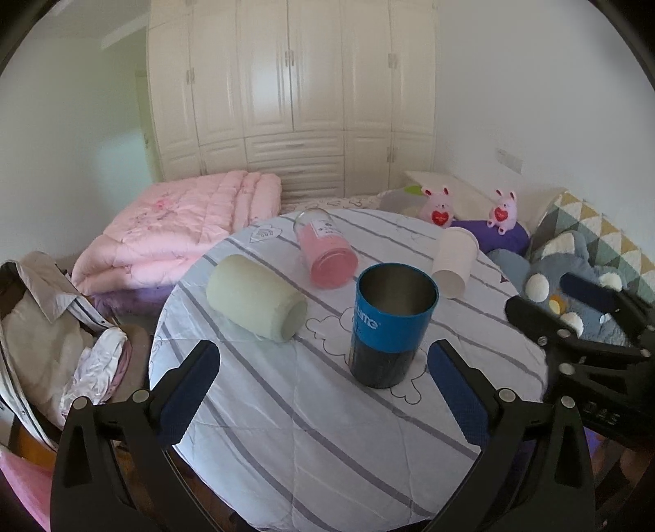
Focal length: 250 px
Operator: Locate a white cup and estimate the distance from the camera (centimeters). If something is missing from the image, reply "missing".
Robot: x=452, y=262, 30.1 cm
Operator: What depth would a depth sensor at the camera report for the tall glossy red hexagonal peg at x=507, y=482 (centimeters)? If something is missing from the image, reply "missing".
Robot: missing
Operator: How far away from the viewer does the striped cloth at x=328, y=430 sit (centimeters)? If something is missing from the image, reply "missing".
Robot: 19.0
Operator: What's the camera's distance to the pink quilt (centimeters)? If something is missing from the image, reply "missing".
Robot: 85.7
